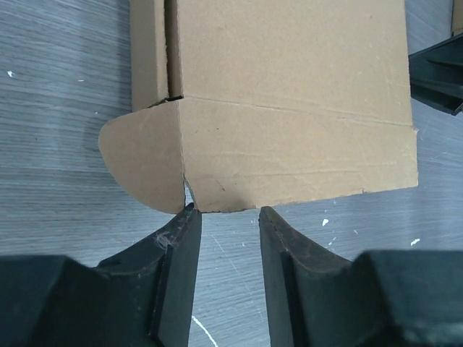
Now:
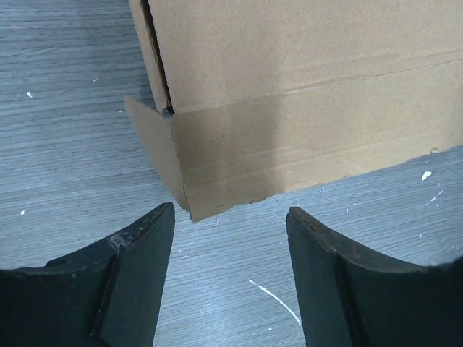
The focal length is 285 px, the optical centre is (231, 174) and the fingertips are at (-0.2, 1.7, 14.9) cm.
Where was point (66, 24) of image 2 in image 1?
[68, 30]
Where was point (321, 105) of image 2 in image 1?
[281, 124]
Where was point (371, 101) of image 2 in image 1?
[311, 132]
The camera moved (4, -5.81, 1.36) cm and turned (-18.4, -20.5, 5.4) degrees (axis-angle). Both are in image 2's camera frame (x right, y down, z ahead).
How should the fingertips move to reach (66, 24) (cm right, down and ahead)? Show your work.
Match in image 1: (68, 30)
Lens distortion: small
Without the rotation = (68, 30) rotated by (18.4, 20.5, -5.4) degrees = (147, -62)
Shift in y = -62 - 24 = -86 px
Pixels from centre = -62 - 174 = -236 px
Depth = (focal length · move down - pixels from centre · move ahead) / shift = (285 · (-5.81) - (-236) · 1.36) / (-86) = (-1655.85 - (-320.96)) / (-86) = -1334.89 / (-86) = 15.5 cm
Right of the camera ≈ -9.1 cm
Down from the camera ≈ -8.2 cm
Offset = (right, down, depth) - fingertips = (-9.1, -8.2, 15.5) - (-0.2, 1.7, 14.9) = (-8.9, -9.9, 0.6) cm
If I closed now, would that point be between the fingertips? no
